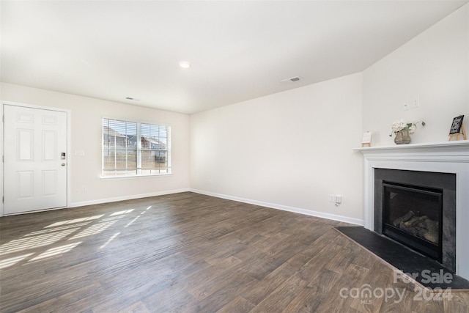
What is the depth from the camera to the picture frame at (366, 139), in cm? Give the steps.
Edge pixels: (367, 131), (366, 146)
Actual size across the view ~ 23.1 cm
Size in the image = sqrt((367 - 366)**2 + (146 - 131)**2) = 15 px
Focal length ~ 200 px
Depth = focal length * actual size / size in the image = 200 * 23.1 / 15 = 308.0 cm
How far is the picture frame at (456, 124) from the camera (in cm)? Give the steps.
Edge pixels: (463, 115), (449, 134)
Actual size across the view ~ 23.3 cm
Size in the image = sqrt((463 - 449)**2 + (134 - 115)**2) = 24 px
Depth = focal length * actual size / size in the image = 200 * 23.3 / 24 = 194.2 cm
